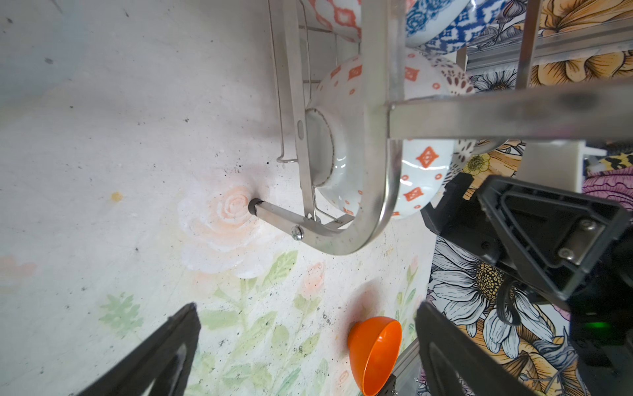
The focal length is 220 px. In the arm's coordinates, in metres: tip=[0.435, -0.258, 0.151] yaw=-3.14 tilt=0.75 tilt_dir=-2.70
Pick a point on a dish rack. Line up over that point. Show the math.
Dish rack: pixel (546, 109)
Where the gripper would land: (205, 231)
Offset right in the picture ~ 0.022 m
Offset up in the picture ~ 0.074 m
Picture right, in the arm's axes = (cos(yaw), sin(yaw)) = (cos(-3.14), sin(-3.14)) = (-1.000, -0.002)
Picture up, in the arm's axes = (-sin(yaw), cos(yaw)) = (0.002, -1.000)
Move = offset right * picture right + offset up * picture up = 0.022 * (-1.000, -0.002) + 0.074 * (0.002, -1.000) = (-0.022, -0.074) m
Target = tip + move = (0.435, -0.258) + (-0.022, -0.074) = (0.413, -0.332) m
Length of the move = sqrt((-0.022)**2 + (-0.074)**2) = 0.077 m
Lined up before the move (within 0.02 m)? 0.077 >= 0.02, so no
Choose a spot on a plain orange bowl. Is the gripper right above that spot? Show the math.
Plain orange bowl: pixel (374, 339)
Where the gripper would land: (205, 231)
Offset right in the picture ~ 0.211 m
Offset up in the picture ~ -0.194 m
Picture right, in the arm's axes = (cos(yaw), sin(yaw)) = (cos(-3.14), sin(-3.14)) = (-1.000, -0.002)
Picture up, in the arm's axes = (-sin(yaw), cos(yaw)) = (0.002, -1.000)
Move = offset right * picture right + offset up * picture up = 0.211 * (-1.000, -0.002) + (-0.194) * (0.002, -1.000) = (-0.211, 0.194) m
Target = tip + move = (0.435, -0.258) + (-0.211, 0.194) = (0.224, -0.064) m
Length of the move = sqrt((-0.211)**2 + 0.194**2) = 0.287 m
Lined up (within 0.02 m)? 0.287 >= 0.02, so no
